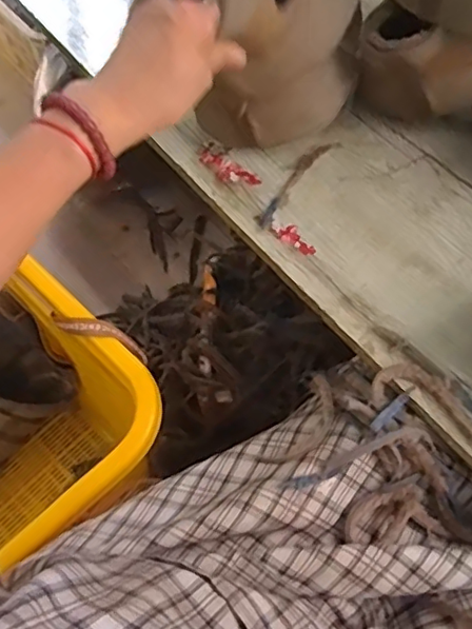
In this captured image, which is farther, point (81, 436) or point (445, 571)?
point (81, 436)

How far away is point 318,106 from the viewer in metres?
0.569

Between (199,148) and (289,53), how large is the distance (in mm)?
180

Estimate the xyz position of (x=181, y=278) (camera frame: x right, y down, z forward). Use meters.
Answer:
(-0.104, -0.068, 1.156)

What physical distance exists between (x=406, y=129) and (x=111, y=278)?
69.0cm

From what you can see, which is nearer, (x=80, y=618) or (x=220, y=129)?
(x=80, y=618)

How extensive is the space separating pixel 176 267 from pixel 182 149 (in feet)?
1.840

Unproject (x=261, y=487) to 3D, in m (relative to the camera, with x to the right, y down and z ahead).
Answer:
(0.021, 0.136, 0.463)

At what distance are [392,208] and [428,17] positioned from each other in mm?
168

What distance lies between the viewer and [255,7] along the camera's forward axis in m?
0.417

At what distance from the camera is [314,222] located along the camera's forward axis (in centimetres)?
57.9

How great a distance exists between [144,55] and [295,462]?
0.320m

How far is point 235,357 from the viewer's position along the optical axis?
0.860m

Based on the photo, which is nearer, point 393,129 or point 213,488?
point 213,488

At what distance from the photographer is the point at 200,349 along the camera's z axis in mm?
891

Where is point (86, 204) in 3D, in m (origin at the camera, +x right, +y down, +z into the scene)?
(-0.296, -0.218, 1.206)

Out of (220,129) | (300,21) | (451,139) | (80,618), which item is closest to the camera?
(80,618)

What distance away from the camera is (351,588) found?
444 mm

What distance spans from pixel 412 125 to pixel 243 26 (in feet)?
0.922

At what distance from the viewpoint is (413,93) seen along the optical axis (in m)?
0.584

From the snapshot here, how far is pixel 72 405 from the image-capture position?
101.4cm

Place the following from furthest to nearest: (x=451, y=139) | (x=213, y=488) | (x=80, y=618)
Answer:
1. (x=451, y=139)
2. (x=213, y=488)
3. (x=80, y=618)

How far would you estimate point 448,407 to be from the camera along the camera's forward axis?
48.6 centimetres
